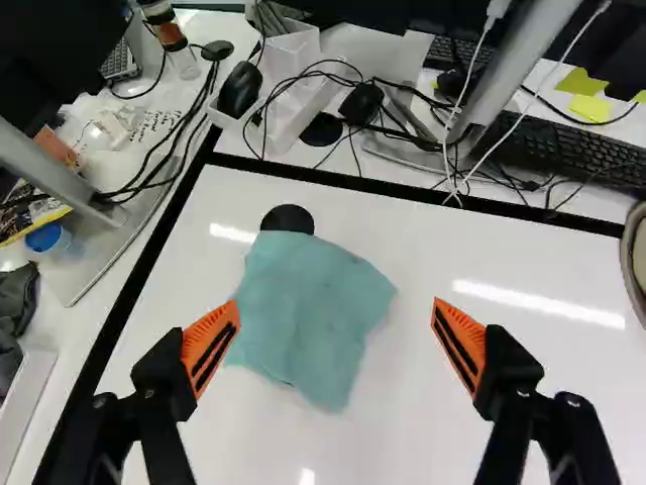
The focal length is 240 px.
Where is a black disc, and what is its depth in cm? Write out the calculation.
Pixel: (286, 217)
Endpoints: (263, 216), (313, 220)
Size in pixels = sqrt((313 - 263)^2 + (220 - 216)^2) = 50 px
Actual size: about 8.2 cm
Depth = focal length * actual size / size in pixels = 240 * 8.2 / 50 = 39.4 cm
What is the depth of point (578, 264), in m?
0.377
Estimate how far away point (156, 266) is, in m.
0.367
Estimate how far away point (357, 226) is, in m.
0.395
